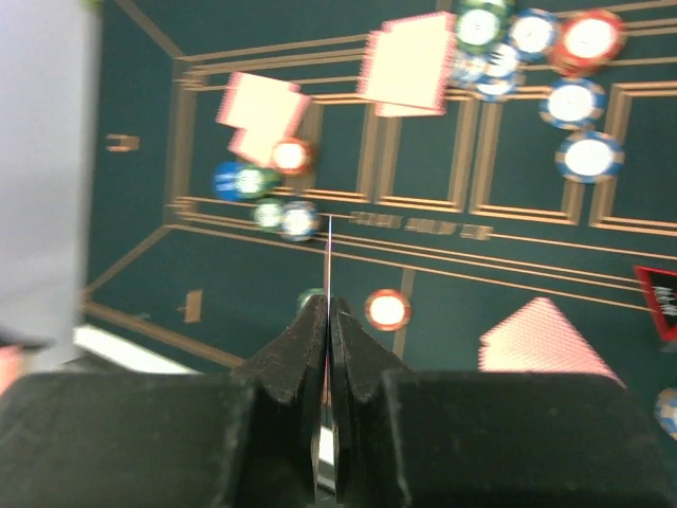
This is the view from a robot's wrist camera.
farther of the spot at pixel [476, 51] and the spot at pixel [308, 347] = The spot at pixel [476, 51].
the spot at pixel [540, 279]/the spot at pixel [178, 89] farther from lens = The spot at pixel [178, 89].
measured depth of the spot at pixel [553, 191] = 33 centimeters.
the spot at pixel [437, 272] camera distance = 38 centimeters.
